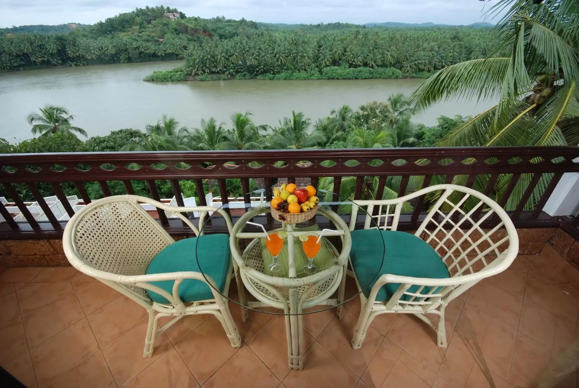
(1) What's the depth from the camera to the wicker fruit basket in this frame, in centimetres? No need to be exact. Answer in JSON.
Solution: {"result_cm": 129}
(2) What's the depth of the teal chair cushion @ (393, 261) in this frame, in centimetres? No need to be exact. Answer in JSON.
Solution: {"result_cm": 147}
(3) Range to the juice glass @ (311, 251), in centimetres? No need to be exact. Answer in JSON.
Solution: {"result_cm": 128}
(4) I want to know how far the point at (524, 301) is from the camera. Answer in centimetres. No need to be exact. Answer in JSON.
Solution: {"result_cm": 178}
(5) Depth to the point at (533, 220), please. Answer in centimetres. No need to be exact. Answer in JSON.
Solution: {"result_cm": 200}
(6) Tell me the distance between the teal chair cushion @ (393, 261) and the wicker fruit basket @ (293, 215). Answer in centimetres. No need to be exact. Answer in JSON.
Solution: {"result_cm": 55}
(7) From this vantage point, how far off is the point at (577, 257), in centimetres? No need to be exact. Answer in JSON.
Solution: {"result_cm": 191}
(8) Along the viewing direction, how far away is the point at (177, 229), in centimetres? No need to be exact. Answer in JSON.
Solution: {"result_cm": 195}
